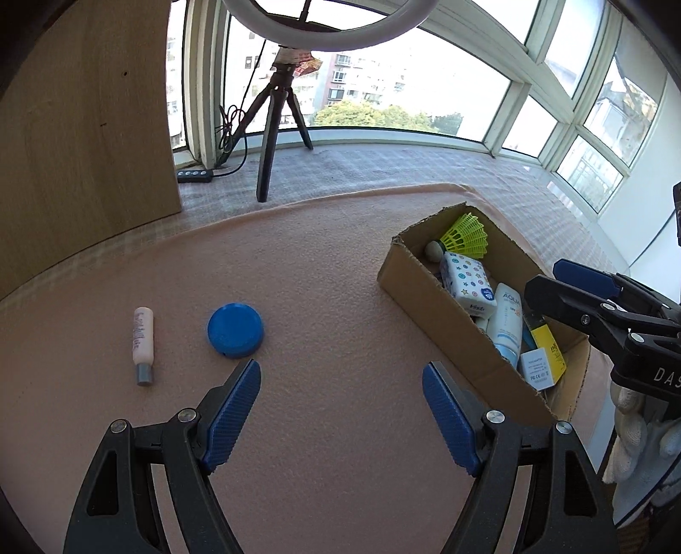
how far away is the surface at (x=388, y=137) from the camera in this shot 54.2 cm.
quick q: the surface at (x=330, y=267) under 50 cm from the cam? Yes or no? Yes.
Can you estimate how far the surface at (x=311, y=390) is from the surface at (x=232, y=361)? 7.3 cm.
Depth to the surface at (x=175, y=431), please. 5.9 cm.
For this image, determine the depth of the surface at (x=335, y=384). 21.3 cm.
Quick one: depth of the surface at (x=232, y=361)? 20.6 cm.
